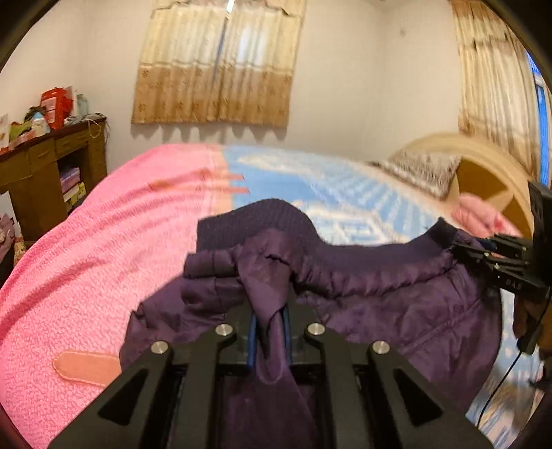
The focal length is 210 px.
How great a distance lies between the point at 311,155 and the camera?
1101 mm

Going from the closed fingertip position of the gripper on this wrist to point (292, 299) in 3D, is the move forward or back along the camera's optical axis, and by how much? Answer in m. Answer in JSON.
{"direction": "back", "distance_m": 0.032}

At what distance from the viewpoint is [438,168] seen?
3.109ft

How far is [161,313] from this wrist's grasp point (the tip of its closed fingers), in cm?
9.0

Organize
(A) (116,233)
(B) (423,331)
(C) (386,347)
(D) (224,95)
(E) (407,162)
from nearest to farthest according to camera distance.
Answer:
(C) (386,347) < (B) (423,331) < (A) (116,233) < (E) (407,162) < (D) (224,95)

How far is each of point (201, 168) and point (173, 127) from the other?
1305mm

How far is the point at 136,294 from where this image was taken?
198 millimetres

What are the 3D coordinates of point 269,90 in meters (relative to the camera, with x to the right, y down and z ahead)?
(0.005, -1.197, 1.469)

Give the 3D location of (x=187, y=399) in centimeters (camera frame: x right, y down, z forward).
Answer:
(-2.2, 4.5, 4.1)

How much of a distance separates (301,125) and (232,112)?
637 mm

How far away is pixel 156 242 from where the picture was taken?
26.9 cm

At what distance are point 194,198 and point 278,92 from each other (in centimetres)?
158.0

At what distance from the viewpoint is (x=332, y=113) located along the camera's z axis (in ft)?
5.621

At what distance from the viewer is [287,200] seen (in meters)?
0.478

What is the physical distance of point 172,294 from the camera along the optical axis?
0.514 feet

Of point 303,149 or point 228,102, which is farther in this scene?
point 303,149

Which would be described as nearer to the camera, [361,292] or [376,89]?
[361,292]

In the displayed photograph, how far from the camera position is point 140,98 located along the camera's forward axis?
1224 millimetres

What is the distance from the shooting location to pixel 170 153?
714mm

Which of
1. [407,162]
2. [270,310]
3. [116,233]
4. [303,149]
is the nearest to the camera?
[270,310]

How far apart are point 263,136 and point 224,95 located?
51.6 centimetres

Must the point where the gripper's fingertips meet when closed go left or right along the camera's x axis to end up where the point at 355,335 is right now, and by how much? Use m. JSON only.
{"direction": "right", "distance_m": 0.072}

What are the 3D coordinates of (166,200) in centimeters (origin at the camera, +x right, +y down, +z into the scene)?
(-19.8, -6.5, 37.3)

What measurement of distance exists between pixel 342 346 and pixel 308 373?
1.5 centimetres

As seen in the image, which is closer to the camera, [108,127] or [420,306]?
[420,306]

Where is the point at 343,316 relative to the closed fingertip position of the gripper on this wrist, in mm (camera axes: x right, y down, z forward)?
(63, 34, 31)

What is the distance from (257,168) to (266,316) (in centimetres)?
63.6
